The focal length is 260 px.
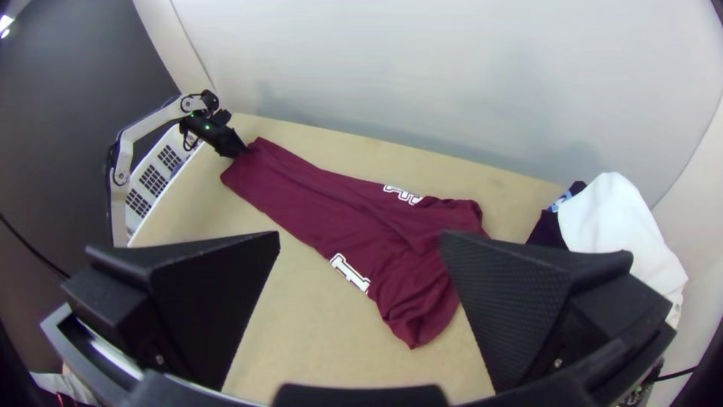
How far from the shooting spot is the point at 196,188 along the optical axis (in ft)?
2.185

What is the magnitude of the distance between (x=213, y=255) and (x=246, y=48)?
36.75 inches

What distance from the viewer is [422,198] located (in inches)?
18.70

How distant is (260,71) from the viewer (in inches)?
33.21

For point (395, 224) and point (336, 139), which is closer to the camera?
point (395, 224)

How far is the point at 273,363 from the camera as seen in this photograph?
13.69 inches

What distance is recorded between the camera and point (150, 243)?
563mm

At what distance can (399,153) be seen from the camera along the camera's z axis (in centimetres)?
60.2

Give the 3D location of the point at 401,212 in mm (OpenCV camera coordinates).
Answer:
(72, 72, 468)

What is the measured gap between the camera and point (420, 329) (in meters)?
0.345

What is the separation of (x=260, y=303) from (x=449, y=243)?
0.460m

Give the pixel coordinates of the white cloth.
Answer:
(617, 226)

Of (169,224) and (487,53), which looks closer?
(487,53)

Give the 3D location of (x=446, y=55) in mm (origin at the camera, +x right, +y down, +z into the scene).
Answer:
(187, -261, 511)

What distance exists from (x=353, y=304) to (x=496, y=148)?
1.724ft

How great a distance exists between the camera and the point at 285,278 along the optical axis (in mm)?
455

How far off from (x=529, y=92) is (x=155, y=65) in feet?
6.217

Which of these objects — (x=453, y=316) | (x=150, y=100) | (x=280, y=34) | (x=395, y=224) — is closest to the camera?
(x=453, y=316)
